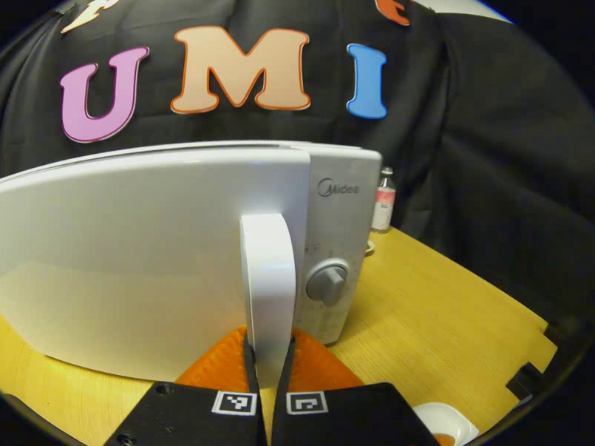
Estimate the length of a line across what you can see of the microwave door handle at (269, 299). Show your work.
True size ≈ 2.0 cm
Endpoints: (248, 300), (295, 298)
Size in the image = sqrt((295 - 248)^2 + (300 - 298)^2) = 47 px
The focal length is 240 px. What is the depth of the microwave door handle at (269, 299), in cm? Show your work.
Depth = focal length * true size / size in the image = 240 * 2.0 / 47 = 10.2 cm
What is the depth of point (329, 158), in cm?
13.4
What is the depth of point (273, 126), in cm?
53.0
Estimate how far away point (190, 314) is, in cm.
13.2
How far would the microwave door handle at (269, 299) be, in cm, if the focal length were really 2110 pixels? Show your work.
Depth = focal length * true size / size in the image = 2110 * 2.0 / 47 = 89.8 cm
